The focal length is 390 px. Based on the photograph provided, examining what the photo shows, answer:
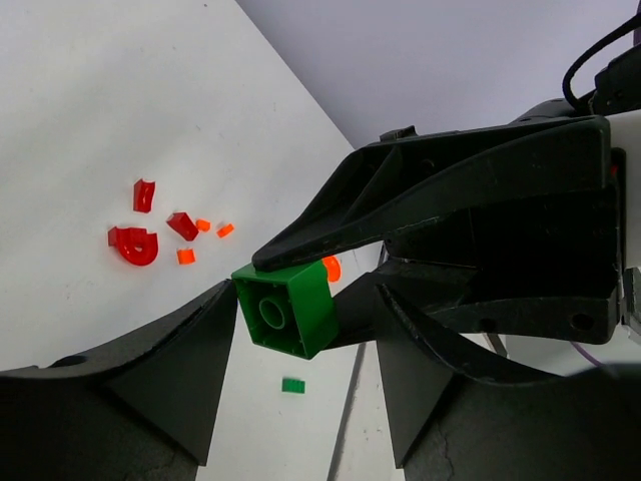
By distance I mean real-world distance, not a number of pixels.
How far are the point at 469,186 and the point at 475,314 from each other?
0.05 m

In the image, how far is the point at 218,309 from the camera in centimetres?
12.5

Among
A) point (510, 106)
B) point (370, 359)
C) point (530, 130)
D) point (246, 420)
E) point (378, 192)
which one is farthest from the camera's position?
point (510, 106)

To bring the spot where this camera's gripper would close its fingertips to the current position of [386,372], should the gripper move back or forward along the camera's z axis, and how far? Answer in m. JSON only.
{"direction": "back", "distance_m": 0.024}

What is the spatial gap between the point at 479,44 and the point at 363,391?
0.61 metres

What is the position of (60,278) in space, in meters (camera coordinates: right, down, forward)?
(-0.234, 0.032, 0.351)

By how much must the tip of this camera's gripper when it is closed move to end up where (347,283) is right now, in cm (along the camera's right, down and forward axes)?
(5.3, 5.0, 51.6)

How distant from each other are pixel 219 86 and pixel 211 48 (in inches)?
2.58

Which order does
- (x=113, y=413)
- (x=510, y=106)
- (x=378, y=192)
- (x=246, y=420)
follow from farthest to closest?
1. (x=510, y=106)
2. (x=246, y=420)
3. (x=378, y=192)
4. (x=113, y=413)

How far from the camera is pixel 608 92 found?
0.590ft

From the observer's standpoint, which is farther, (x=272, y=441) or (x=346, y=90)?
(x=346, y=90)

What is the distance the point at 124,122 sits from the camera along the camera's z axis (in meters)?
0.45

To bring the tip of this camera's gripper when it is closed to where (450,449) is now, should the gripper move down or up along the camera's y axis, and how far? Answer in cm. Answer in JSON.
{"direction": "down", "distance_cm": 1.7}

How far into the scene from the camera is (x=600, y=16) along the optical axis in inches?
23.48

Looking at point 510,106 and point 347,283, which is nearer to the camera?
point 347,283

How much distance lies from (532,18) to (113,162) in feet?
2.15

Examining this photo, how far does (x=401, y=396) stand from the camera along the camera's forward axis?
0.10 meters

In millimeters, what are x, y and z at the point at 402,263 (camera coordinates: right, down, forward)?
(42, 10, 197)

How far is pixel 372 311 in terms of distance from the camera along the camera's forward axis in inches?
6.30

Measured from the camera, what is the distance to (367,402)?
60.6 cm

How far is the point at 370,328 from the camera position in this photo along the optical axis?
0.15m

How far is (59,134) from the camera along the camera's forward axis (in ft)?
1.27

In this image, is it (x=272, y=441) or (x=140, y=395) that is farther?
(x=272, y=441)

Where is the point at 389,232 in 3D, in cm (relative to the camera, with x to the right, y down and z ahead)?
(2.5, -0.4, 14.1)

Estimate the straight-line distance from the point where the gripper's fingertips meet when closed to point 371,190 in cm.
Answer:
4.7

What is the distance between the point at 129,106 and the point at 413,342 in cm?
47.8

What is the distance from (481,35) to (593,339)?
2.183 ft
